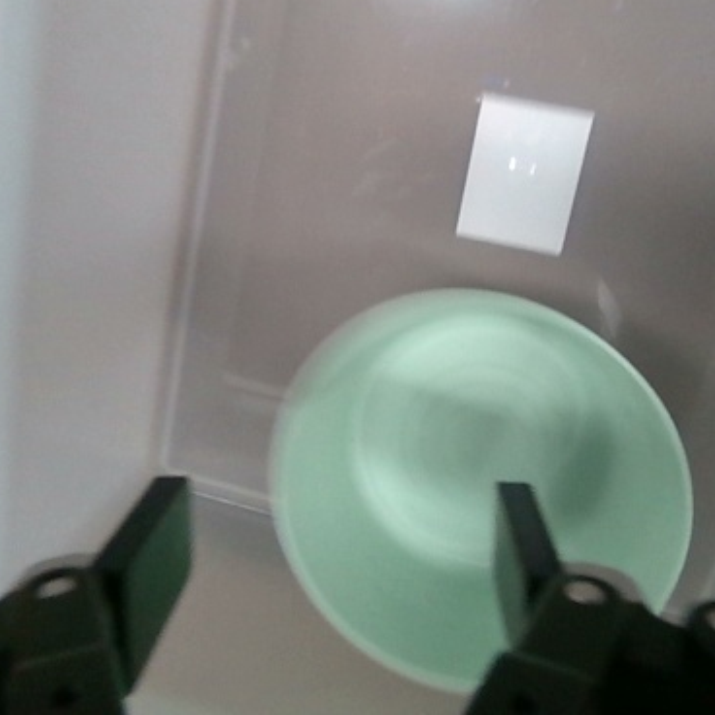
In the end effector frame, the vertical misalignment between the approach axis and the white label is 87 millimetres up.
With respect to the fingers, the white label is located on the right.
